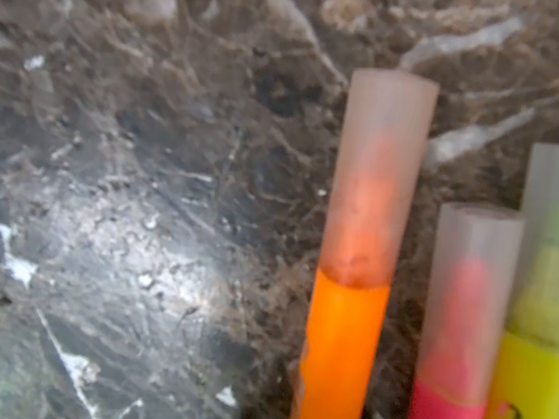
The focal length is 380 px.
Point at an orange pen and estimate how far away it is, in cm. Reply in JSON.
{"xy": [378, 180], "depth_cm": 6.9}
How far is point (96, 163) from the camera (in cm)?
8.1
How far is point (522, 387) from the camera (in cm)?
7.6
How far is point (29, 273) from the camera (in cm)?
8.9
